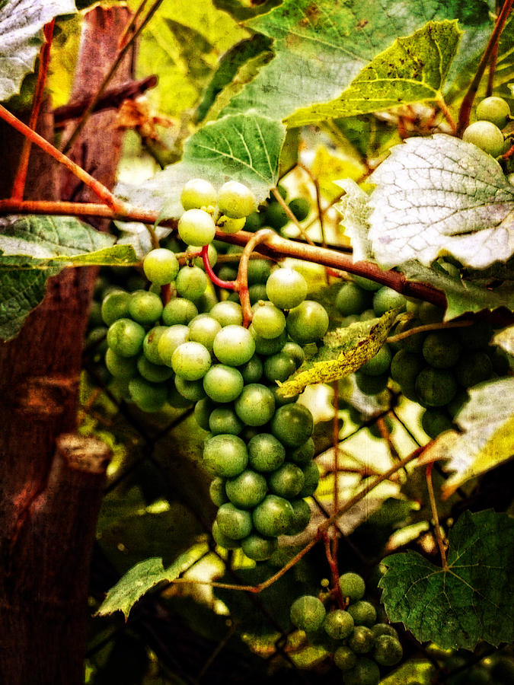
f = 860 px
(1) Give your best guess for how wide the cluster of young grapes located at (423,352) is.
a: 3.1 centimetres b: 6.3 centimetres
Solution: b
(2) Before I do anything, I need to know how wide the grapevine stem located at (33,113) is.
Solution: 0.3 centimetres
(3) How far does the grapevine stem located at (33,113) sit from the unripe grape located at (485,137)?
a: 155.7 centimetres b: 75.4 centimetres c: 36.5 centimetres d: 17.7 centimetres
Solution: d
